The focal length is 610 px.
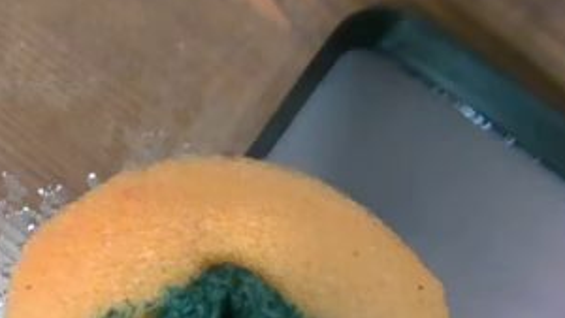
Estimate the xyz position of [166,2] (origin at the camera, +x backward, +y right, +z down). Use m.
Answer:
(-0.300, -0.058, -0.077)

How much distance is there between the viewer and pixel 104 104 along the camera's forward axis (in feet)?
0.97

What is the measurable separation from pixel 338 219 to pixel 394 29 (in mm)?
201

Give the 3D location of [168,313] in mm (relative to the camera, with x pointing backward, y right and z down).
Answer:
(-78, -15, 20)

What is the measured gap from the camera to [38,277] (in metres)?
0.09

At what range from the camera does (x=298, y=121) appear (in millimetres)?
299

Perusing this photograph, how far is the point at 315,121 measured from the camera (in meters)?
0.30

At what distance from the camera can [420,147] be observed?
0.30 m

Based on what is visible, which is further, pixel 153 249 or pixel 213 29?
pixel 213 29

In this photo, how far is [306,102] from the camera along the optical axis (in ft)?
0.98

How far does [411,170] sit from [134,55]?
0.14m

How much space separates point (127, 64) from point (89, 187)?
0.207 ft

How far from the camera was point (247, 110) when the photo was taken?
0.30 meters

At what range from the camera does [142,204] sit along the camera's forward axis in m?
0.09

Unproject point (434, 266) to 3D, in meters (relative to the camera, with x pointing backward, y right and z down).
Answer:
(-0.300, 0.071, 0.051)

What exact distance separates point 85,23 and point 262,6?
0.09 metres

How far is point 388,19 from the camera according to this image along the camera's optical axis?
0.894 ft

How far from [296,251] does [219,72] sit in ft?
0.73

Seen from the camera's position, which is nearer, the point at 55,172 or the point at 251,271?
the point at 251,271
